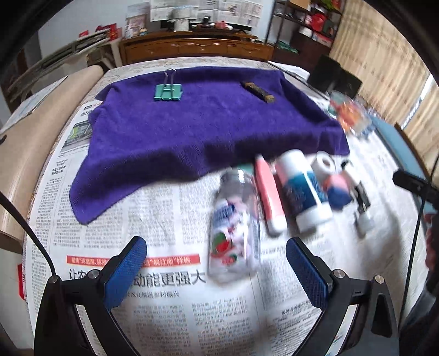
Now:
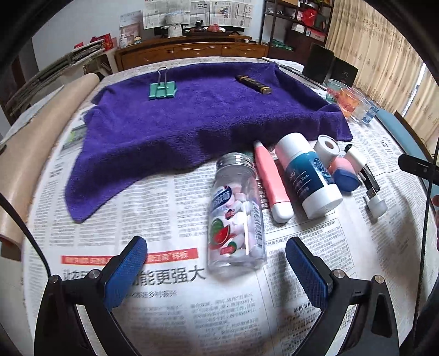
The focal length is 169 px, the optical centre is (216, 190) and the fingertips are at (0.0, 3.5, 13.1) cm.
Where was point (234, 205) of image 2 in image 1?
[234, 217]
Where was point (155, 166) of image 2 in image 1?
[161, 174]
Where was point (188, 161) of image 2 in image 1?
[193, 171]
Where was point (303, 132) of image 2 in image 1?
[303, 148]
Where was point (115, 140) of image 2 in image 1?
[119, 142]
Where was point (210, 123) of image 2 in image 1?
[215, 135]
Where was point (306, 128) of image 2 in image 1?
[306, 142]
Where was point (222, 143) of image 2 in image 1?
[226, 155]
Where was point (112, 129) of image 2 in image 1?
[116, 131]
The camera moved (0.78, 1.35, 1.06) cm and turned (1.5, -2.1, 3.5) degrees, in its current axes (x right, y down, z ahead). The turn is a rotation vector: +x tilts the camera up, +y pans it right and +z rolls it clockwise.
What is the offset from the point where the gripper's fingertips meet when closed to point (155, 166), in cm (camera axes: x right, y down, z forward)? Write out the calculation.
Same point in image 1: (161, 174)
Lens distortion: small
Corrected for the turn = (161, 174) rotated by (-1.5, 2.1, -3.5) degrees = (167, 182)
Disparity in y = 182 - 166 = 16 px
Pixels from centre = 182 - 190 = -8 px
Depth = (focal length × move down - pixels from centre × move ahead) / disparity = (169 × 1.35 - (-8) × 1.06) / 16 = (228.15 - (-8.48)) / 16 = 236.63 / 16 = 14.8 cm
Right of the camera ≈ -5.7 cm
Down from the camera ≈ -2.3 cm
Offset = (right, down, depth) - fingertips = (-5.7, -2.3, 14.8) - (0.0, 3.5, 13.1) = (-5.7, -5.8, 1.7) cm
Between the fingers? no
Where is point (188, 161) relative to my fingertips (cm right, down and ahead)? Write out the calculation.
Same point in image 1: (193, 171)
Lens distortion: small
Corrected for the turn = (193, 171) rotated by (-1.5, 2.1, -3.5) degrees = (198, 177)
Disparity in y = 177 - 161 = 16 px
Pixels from centre = 177 - 190 = -13 px
Depth = (focal length × move down - pixels from centre × move ahead) / disparity = (169 × 1.35 - (-13) × 1.06) / 16 = (228.15 - (-13.78)) / 16 = 241.93 / 16 = 15.1 cm
Right of the camera = (x - centre x) × depth / focal length = (188 - 216) × 15.1 / 169 = -2.5 cm
Down from the camera = (y - centre y) × depth / focal length = (161 - 190) × 15.1 / 169 = -2.6 cm
Offset = (right, down, depth) - fingertips = (-2.5, -2.6, 15.1) - (0.0, 3.5, 13.1) = (-2.5, -6.1, 2.0) cm
Between the fingers? no
